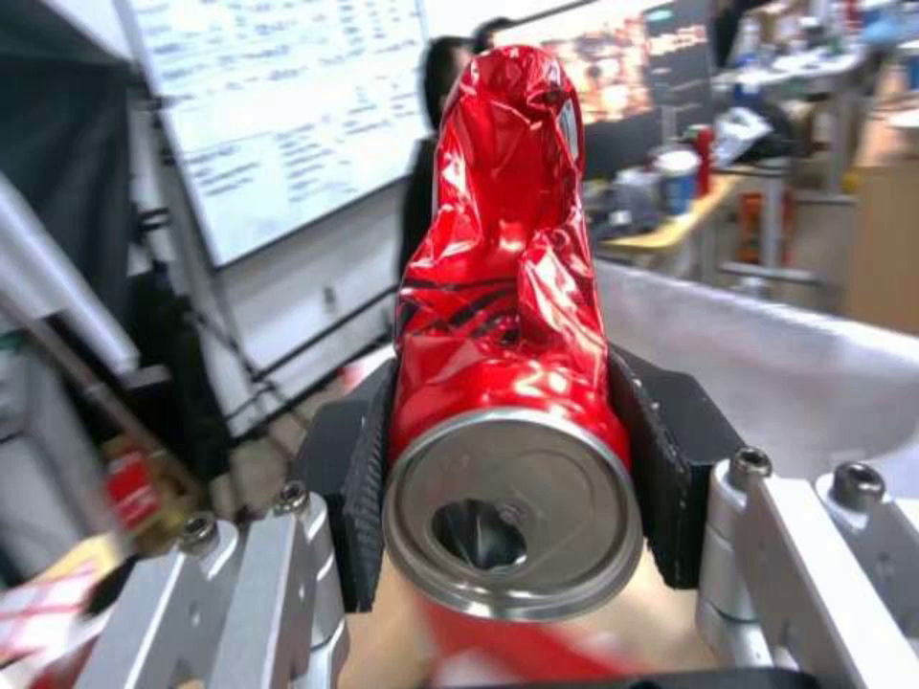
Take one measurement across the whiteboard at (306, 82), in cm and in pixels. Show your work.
Actual size: about 143.5 cm
Edge pixels: (169, 133), (424, 39)
Size in the image = sqrt((424 - 169)^2 + (133 - 39)^2) = 272 px
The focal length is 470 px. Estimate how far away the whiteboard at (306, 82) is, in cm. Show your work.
Depth = focal length * actual size / size in the image = 470 * 143.5 / 272 = 248.0 cm
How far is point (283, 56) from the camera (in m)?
2.21
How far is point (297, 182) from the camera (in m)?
2.32
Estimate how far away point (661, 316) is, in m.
0.31
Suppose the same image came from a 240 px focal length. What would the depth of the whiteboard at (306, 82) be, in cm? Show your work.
Depth = focal length * actual size / size in the image = 240 * 143.5 / 272 = 126.6 cm
